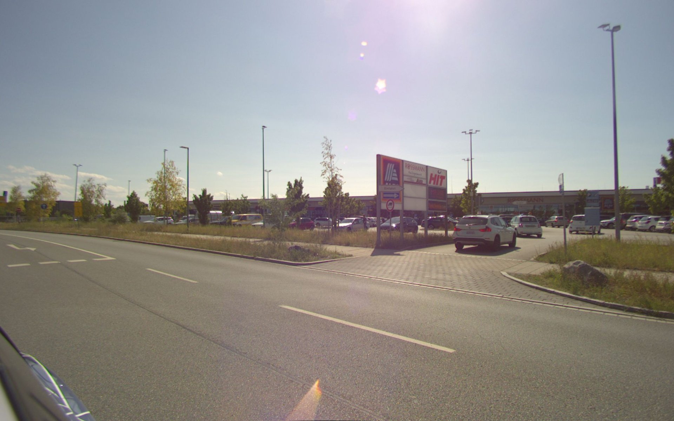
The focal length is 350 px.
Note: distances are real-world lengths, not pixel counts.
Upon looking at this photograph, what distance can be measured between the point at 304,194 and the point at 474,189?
22.4 metres

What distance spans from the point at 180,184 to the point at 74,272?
28698 millimetres

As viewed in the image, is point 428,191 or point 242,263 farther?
point 428,191

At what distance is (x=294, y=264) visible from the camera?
1140 cm

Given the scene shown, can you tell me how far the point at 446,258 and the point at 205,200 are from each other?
111 ft

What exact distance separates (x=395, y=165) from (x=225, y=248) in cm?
982

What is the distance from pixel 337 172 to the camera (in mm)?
21607

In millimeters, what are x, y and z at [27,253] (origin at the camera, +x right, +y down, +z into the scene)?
(-12092, 1702, 13935)

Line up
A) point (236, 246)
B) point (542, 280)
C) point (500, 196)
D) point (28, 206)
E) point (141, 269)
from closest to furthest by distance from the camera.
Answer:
point (542, 280) < point (141, 269) < point (236, 246) < point (28, 206) < point (500, 196)

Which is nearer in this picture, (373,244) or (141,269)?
(141,269)

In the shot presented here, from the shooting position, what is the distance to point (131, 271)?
30.8ft

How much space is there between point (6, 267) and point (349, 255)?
10.6 m

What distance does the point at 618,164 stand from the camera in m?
16.9

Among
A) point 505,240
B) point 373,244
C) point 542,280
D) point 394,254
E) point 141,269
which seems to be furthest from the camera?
point 373,244

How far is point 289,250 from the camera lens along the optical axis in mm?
14125

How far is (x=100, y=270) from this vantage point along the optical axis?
961 cm

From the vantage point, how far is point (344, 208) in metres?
28.2

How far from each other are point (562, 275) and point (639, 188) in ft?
238

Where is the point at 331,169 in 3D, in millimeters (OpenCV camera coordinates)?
(-3, -2377, 21605)

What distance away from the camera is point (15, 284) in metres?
7.47

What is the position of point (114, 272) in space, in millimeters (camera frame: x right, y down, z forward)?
(-5727, 1627, 9221)

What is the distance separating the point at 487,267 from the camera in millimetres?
10671

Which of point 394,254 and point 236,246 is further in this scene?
point 236,246
